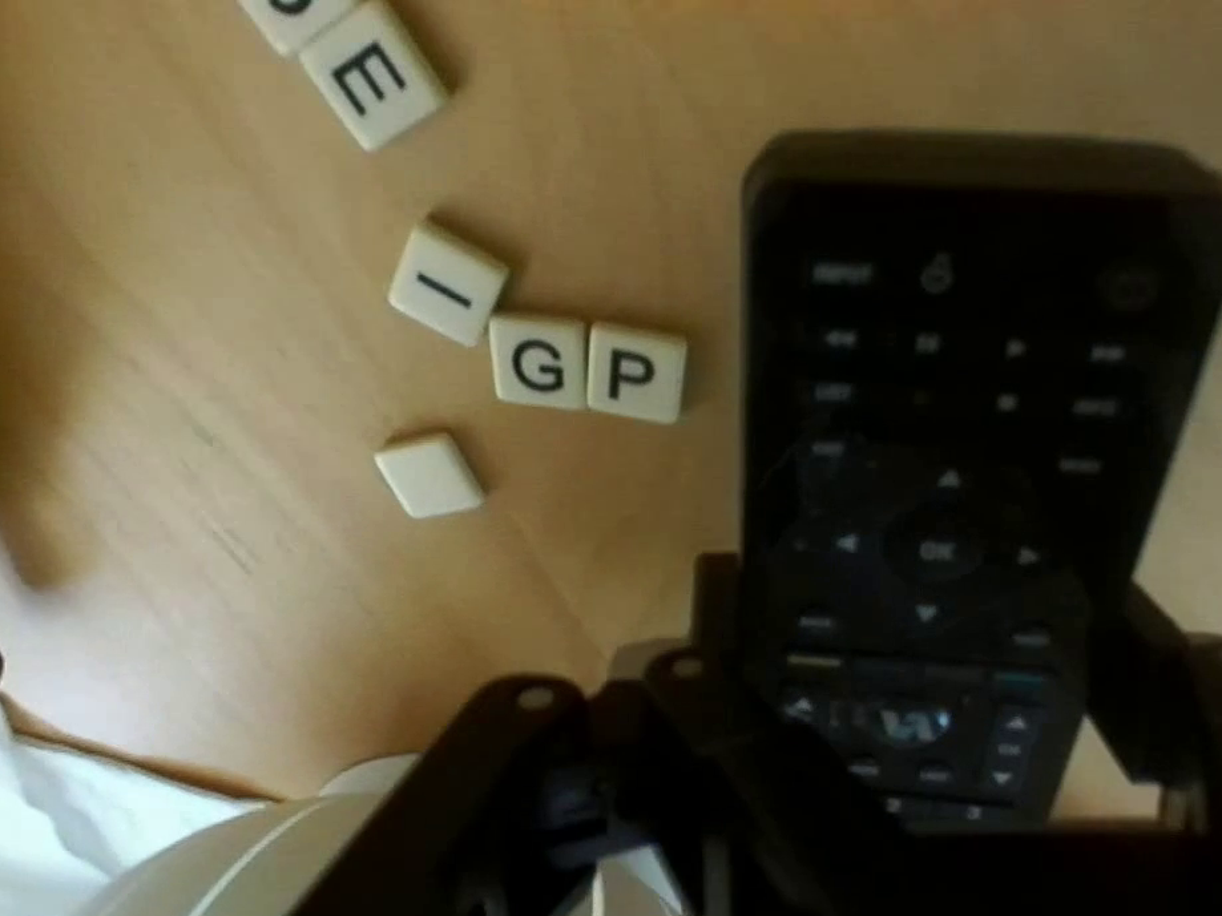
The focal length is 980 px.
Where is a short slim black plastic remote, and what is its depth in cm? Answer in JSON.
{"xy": [963, 480], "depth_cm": 13.5}
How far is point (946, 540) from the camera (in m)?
0.140
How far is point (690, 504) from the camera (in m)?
0.210
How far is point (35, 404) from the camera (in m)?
0.224
